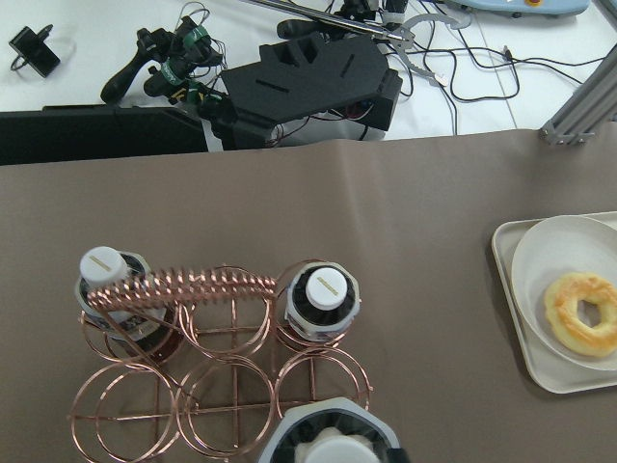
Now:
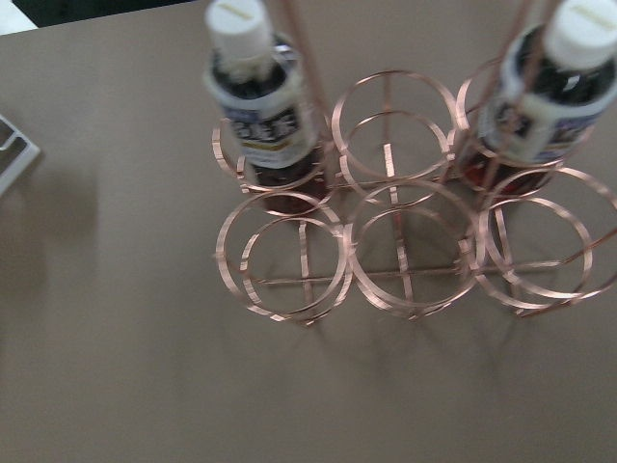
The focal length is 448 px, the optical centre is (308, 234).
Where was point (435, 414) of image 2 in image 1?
out of view
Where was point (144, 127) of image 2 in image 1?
hidden
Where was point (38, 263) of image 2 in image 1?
out of view
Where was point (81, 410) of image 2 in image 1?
out of view
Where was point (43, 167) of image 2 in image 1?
out of view
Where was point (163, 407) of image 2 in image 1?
out of view
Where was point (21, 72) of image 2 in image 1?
out of view
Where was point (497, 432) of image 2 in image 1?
out of view
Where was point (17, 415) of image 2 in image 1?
out of view
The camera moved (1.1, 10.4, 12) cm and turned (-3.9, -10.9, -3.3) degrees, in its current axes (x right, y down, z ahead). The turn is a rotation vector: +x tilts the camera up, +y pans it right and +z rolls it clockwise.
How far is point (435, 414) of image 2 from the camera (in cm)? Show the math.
Same point in image 1: out of view, so can't triangulate
Estimated depth: about 36.0 cm
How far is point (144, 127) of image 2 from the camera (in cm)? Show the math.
Same point in image 1: hidden, so can't triangulate
Estimated depth: about 48.1 cm
